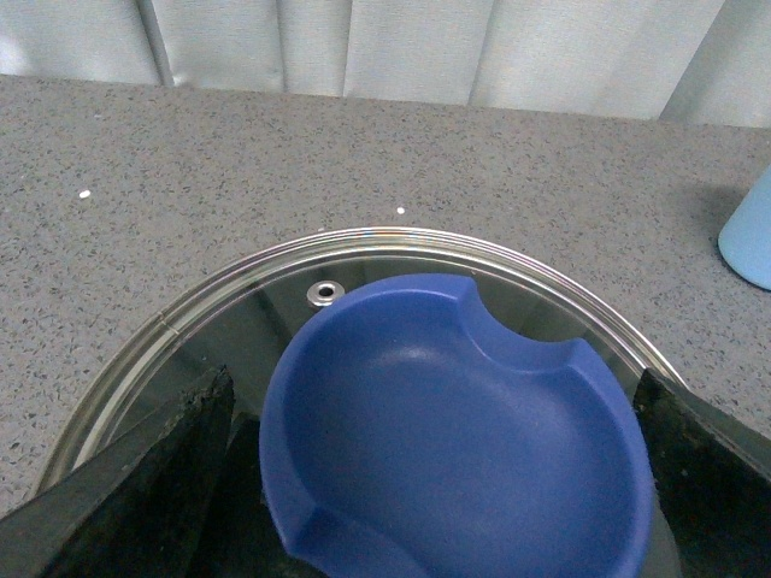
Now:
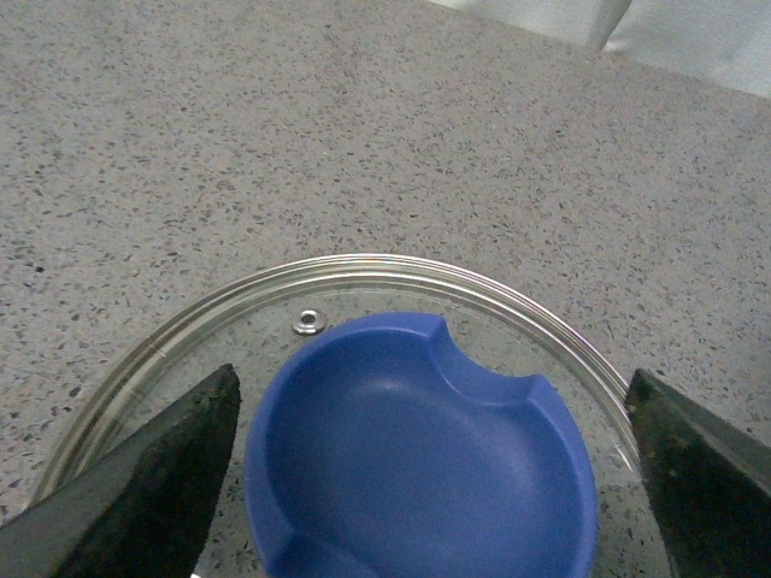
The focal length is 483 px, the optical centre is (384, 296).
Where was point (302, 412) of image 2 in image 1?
on the gripper
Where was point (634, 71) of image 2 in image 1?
[193, 102]
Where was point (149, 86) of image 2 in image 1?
out of view
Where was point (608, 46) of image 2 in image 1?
[171, 80]
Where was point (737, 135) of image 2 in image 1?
[273, 148]
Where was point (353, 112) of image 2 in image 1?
out of view
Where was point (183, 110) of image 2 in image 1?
out of view
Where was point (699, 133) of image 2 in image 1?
[234, 155]
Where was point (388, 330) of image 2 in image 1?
moved
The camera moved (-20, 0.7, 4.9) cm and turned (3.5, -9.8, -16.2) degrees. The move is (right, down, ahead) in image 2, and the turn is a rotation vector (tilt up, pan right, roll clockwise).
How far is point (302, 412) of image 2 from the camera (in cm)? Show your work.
In image 1: it moves with the camera, so can't triangulate
Depth ≈ 8.2 cm
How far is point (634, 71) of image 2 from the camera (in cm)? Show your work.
In image 1: (193, 102)
Lens distortion: small
Without the rotation = (193, 102) rotated by (-3.5, 9.8, 16.2) degrees = (338, 111)
Disparity in x = 338 - 634 = -296 px
Pixels from centre = 338 - 384 = -46 px
Depth = (focal length × move right - pixels from centre × move ahead) / disparity = (483 × (-20) - (-46) × 4.9) / (-296) = (-9660 - (-225.4)) / (-296) = -9434.6 / (-296) = 31.9 cm
